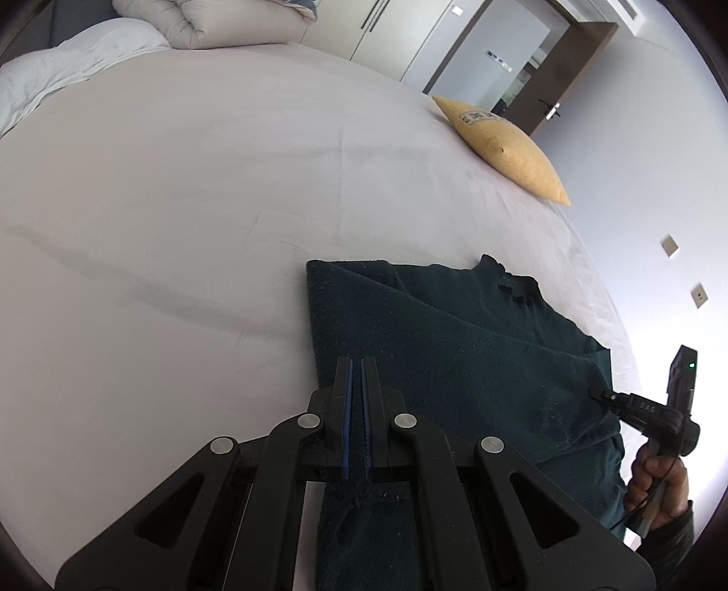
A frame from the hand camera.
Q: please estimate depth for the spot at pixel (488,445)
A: Approximately 6.4 centimeters.
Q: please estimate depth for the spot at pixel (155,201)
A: Approximately 18.7 centimeters.
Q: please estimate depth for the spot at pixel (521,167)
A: Approximately 59.6 centimeters.
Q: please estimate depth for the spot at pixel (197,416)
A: Approximately 12.5 centimeters.
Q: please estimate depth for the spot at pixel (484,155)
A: Approximately 62.5 centimeters.
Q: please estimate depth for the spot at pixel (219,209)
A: Approximately 21.0 centimeters.
